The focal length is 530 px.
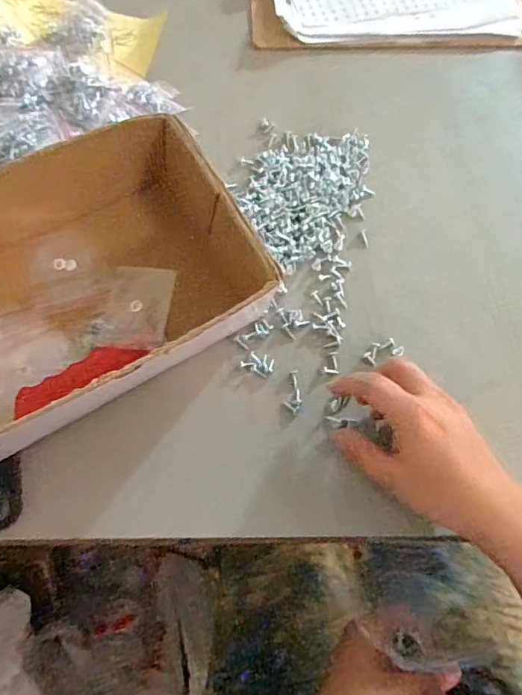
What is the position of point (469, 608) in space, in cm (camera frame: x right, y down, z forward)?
(20.0, 24.9, 52.8)

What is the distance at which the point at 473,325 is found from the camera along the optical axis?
0.447 metres

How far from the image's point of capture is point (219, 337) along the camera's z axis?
43.9 centimetres

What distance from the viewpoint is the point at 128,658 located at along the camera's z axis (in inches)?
26.13

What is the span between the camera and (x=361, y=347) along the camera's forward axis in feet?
1.460

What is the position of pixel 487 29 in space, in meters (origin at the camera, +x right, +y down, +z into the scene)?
(0.262, -0.369, 0.598)

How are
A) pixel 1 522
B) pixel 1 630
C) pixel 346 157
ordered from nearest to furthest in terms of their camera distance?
1. pixel 1 522
2. pixel 346 157
3. pixel 1 630

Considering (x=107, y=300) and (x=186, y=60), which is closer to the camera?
(x=107, y=300)

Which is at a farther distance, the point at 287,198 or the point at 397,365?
the point at 287,198

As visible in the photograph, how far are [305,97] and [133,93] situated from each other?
17.9 centimetres

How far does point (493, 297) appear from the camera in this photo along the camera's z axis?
1.500 ft

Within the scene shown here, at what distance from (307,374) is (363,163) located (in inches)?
9.05

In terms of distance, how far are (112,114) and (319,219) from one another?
22.7 cm

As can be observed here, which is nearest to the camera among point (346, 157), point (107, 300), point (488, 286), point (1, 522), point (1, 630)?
point (1, 522)

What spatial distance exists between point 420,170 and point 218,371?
0.924ft

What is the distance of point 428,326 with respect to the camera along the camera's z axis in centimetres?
45.2

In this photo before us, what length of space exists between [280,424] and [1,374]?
0.218 m

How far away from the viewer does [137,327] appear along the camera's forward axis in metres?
0.403

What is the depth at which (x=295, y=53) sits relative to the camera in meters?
0.570

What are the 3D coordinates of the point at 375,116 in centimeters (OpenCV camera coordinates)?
(11.7, -23.7, 53.0)

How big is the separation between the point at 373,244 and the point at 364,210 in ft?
0.127

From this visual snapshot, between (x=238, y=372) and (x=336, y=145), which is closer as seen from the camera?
(x=238, y=372)

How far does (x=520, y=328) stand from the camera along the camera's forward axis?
0.443m
